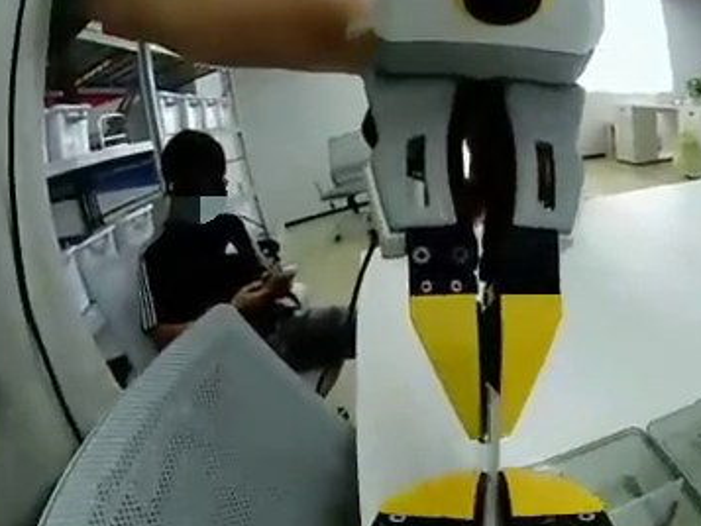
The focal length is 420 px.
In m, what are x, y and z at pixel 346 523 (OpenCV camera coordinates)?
(-0.016, 0.198, 0.278)

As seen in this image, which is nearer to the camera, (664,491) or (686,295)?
(664,491)

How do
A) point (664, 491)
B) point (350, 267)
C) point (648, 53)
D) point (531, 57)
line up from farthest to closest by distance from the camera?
point (648, 53)
point (350, 267)
point (664, 491)
point (531, 57)

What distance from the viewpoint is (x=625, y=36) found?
3.65 metres

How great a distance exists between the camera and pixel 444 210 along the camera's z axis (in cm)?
12.9

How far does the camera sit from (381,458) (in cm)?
31.2

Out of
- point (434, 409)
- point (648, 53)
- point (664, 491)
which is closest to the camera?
point (664, 491)

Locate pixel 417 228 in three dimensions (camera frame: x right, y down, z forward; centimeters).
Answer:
(2.1, -1.1, 13.0)

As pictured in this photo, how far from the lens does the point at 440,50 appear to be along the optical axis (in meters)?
0.12

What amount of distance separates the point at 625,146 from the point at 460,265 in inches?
195.88

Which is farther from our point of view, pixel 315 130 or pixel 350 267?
pixel 315 130

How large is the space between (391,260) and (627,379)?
49.1 cm

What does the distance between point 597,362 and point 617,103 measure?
5076mm

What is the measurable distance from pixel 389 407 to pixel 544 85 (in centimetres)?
31.4

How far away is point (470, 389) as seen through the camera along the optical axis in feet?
0.38

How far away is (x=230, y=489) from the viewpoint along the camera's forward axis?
0.24 m

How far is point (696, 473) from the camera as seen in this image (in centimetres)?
15.7

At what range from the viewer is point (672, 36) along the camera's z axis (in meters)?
3.48

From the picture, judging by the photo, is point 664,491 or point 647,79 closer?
point 664,491

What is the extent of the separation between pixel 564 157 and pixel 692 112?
4.08 m

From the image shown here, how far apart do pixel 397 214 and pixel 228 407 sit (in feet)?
0.72

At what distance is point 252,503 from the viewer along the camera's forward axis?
24.7 centimetres

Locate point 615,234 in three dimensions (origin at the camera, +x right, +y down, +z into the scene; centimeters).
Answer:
(42.6, -5.2, 57.6)
